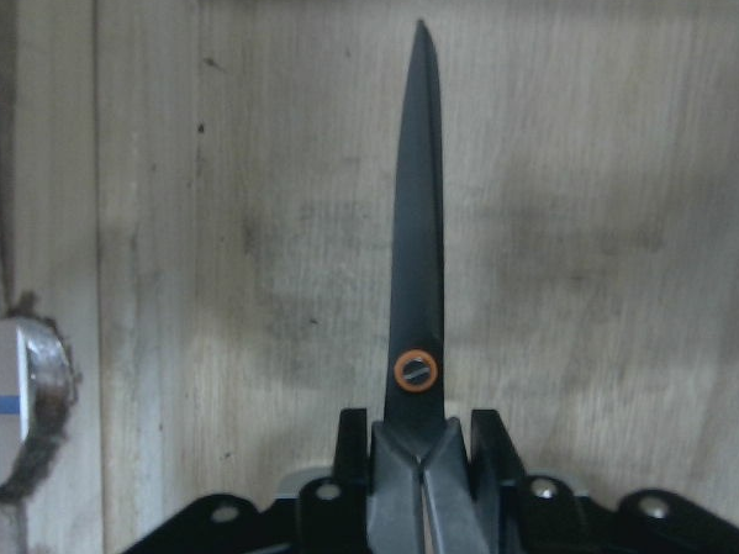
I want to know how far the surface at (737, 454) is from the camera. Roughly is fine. About 17 cm.
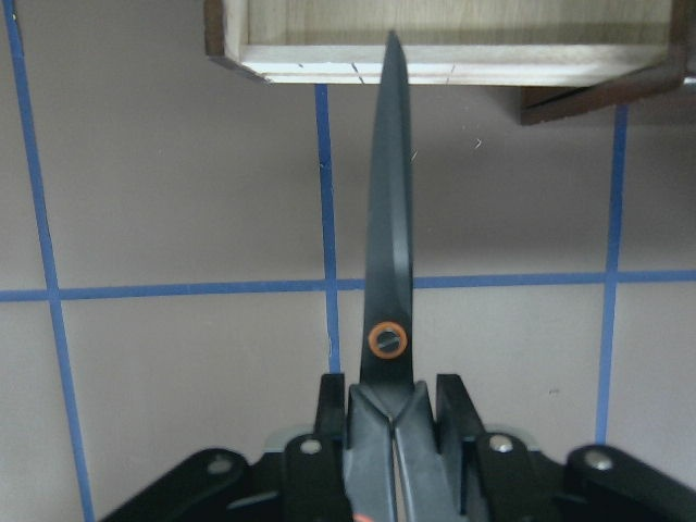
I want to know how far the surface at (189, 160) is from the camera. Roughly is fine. About 41 cm.
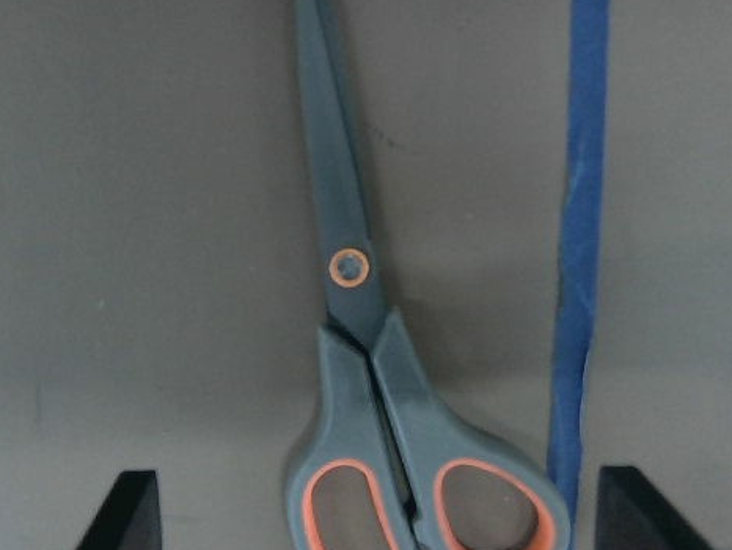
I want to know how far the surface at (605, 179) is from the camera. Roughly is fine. About 20 cm.
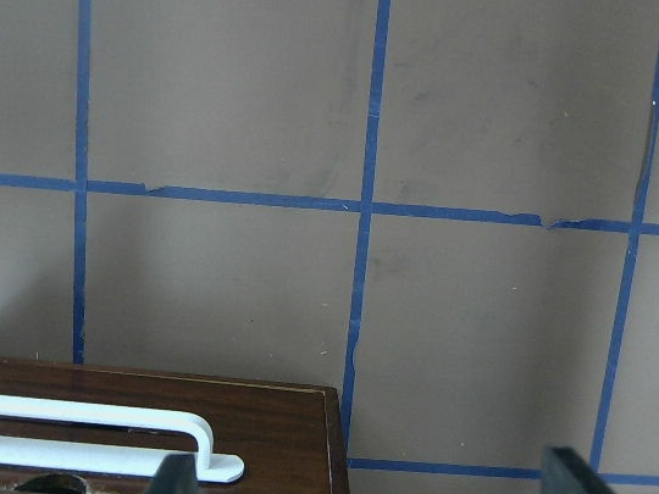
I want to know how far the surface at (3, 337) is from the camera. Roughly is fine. About 50 cm.
